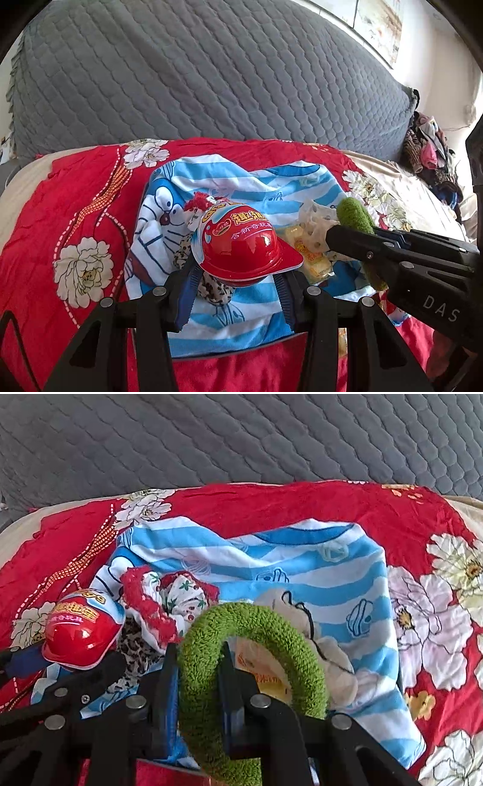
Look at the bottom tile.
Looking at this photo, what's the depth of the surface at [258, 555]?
26.9 centimeters

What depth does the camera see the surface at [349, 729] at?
6.9 centimeters

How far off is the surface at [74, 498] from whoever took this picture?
51.8 centimeters

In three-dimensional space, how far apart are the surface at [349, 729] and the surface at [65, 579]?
36.7 centimeters

